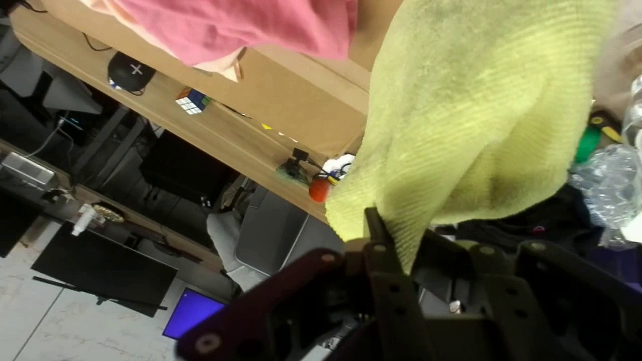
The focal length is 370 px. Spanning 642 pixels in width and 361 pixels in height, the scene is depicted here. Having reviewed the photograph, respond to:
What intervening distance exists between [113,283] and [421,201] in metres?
3.00

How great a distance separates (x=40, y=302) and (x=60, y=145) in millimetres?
1096

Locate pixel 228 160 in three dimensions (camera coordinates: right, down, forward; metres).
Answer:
(-0.338, -0.081, 1.323)

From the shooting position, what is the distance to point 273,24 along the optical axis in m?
0.32

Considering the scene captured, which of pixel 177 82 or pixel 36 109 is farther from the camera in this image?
pixel 36 109

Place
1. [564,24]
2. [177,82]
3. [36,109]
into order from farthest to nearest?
[36,109] → [177,82] → [564,24]

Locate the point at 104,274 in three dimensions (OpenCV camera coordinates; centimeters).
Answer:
(-154.7, 65.1, 260.7)

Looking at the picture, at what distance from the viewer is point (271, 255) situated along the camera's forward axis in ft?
5.30

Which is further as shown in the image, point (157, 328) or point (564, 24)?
point (157, 328)

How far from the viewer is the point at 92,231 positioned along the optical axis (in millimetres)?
2662

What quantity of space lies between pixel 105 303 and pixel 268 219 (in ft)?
5.96

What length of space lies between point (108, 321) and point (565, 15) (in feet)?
10.71

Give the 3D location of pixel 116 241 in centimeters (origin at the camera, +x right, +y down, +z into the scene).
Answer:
(-153.1, 44.1, 273.7)

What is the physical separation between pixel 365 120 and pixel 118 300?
109.02 inches

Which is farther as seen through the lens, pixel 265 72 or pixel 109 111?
pixel 109 111

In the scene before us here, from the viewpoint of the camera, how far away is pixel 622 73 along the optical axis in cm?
59.4

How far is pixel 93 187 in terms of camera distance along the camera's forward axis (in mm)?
2715

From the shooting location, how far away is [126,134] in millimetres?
2942

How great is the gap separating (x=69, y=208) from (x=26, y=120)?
70.5cm

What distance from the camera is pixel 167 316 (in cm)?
291.9

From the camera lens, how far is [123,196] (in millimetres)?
2958

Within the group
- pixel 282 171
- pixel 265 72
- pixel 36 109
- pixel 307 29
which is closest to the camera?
pixel 307 29

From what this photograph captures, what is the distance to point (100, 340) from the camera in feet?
8.76
